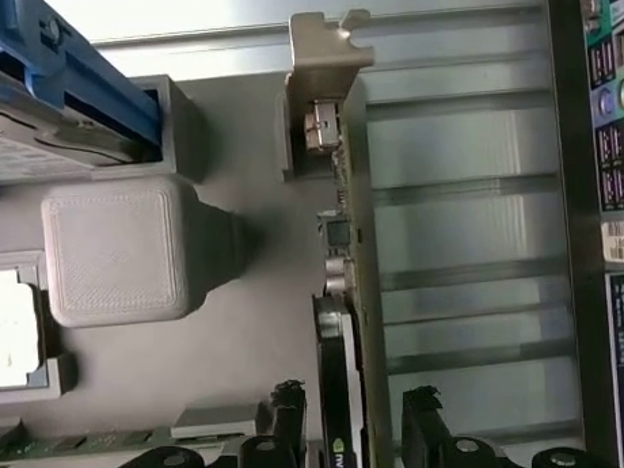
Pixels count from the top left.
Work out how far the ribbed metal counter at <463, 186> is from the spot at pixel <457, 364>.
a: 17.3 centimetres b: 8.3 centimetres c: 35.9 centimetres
b: 8.3 centimetres
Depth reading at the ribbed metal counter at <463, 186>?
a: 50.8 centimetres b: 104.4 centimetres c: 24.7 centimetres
c: 24.7 centimetres
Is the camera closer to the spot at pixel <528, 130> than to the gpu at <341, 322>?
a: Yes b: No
b: No
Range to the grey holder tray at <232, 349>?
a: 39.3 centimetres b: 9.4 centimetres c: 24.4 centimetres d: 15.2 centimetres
c: 24.4 centimetres
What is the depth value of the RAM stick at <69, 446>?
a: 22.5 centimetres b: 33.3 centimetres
a: 22.5 centimetres
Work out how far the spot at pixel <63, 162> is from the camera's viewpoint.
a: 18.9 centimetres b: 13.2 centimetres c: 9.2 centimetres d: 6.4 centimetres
a: 18.9 centimetres
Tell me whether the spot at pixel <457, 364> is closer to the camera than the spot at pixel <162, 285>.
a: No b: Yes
a: No
